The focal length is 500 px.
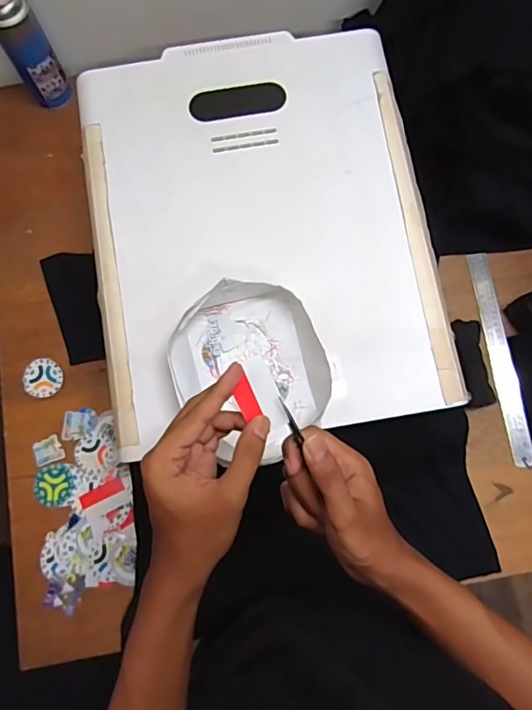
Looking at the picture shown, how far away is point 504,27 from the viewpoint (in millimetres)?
543

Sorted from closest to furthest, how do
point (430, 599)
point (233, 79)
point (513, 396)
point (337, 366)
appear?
point (430, 599) < point (337, 366) < point (233, 79) < point (513, 396)

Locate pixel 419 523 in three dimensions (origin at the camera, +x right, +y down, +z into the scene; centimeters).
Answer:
(21.6, 23.7, 70.0)

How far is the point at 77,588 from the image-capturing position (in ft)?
2.185

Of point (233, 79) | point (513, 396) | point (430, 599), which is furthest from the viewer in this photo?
point (513, 396)

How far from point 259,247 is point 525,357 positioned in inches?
16.50

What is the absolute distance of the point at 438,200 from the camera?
71.1 centimetres

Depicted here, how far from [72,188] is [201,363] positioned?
0.438 m

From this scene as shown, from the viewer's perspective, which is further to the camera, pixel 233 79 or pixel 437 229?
pixel 437 229

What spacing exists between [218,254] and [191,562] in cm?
36.3

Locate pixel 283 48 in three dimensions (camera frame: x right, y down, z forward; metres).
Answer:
(0.023, -0.401, 0.649)

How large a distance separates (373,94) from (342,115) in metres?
0.050

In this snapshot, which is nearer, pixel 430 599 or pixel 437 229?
pixel 430 599

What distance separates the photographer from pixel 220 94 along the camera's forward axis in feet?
2.081

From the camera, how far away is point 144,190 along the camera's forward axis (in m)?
0.610

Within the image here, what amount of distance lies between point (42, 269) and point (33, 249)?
3.9 cm

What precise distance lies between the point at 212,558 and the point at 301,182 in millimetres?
450

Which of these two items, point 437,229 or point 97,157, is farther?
point 437,229

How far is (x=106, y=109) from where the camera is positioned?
630 millimetres

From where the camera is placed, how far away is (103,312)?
0.601 meters

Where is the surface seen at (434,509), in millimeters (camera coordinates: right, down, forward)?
(237, 216, 697)

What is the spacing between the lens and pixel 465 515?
68.7 centimetres

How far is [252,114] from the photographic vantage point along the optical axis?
24.74 inches
